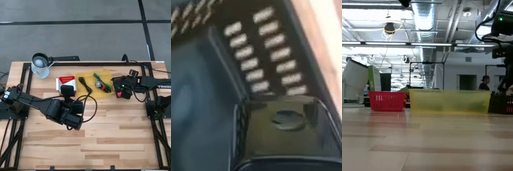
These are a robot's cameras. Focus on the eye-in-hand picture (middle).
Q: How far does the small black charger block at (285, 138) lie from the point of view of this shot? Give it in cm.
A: 9.5 cm.
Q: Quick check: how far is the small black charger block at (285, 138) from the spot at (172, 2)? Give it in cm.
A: 7.0 cm.
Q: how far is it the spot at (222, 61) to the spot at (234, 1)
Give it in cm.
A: 4.0 cm.
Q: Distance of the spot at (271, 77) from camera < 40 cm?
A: Yes.
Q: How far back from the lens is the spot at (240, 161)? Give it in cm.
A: 8.7 cm.
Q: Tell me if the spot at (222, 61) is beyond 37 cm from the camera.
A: No.
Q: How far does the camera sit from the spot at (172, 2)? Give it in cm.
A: 13.5 cm.
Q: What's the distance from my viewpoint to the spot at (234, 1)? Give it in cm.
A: 17.9 cm.
